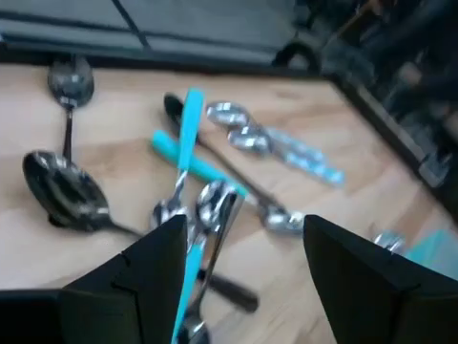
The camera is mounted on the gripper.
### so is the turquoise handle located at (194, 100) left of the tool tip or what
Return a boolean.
true

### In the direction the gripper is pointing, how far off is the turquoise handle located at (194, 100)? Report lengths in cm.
24.1 cm

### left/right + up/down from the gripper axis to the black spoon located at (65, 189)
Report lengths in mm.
110 mm left / 22 mm down

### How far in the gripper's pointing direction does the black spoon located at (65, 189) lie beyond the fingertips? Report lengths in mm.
89 mm

